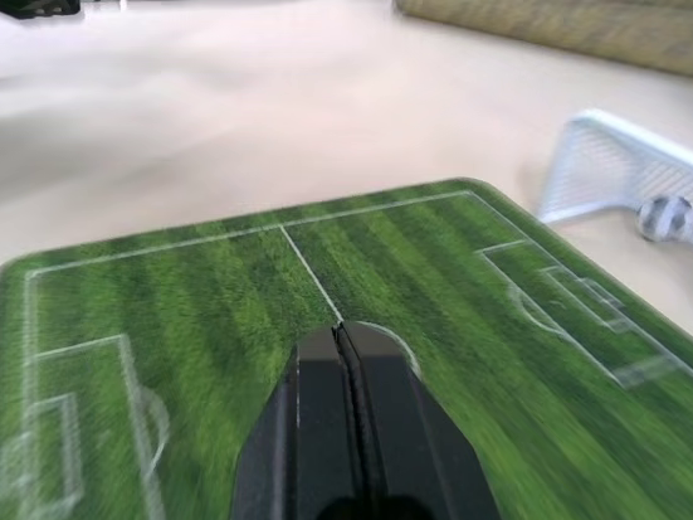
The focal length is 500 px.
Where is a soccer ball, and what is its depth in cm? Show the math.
Location: (667, 218)
Opposite edges: (667, 195), (667, 241)
Size in the image = 241 - 195 = 46 px
Actual size ≈ 2.1 cm
Depth = focal length · actual size / size in the image = 500 · 2.1 / 46 = 22.8 cm
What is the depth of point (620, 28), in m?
0.432
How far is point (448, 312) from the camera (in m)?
0.167
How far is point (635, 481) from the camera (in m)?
0.121
